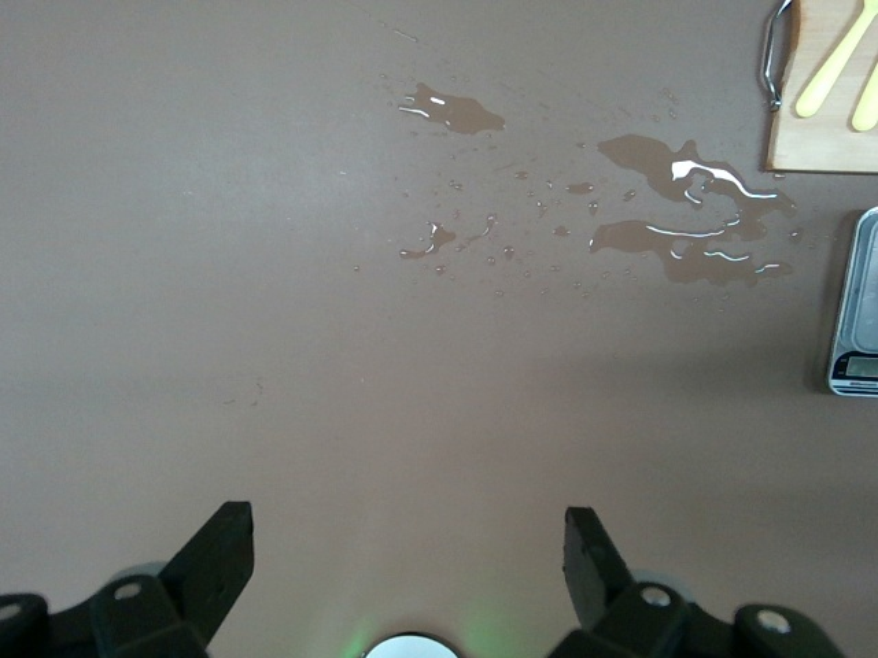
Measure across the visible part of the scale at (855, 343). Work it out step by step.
Physical size ≈ 17.4 cm
Edges: (853, 236), (853, 395)
Apparent size = 395 - 236 = 159 px
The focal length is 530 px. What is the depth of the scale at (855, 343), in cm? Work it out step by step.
Distance from the camera = focal length × physical size / apparent size = 530 × 17.4 / 159 = 58.0 cm
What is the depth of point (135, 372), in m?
0.655
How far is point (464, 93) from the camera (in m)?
0.562
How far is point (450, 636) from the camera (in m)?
0.702
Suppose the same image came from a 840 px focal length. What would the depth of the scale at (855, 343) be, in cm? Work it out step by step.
Distance from the camera = focal length × physical size / apparent size = 840 × 17.4 / 159 = 91.9 cm
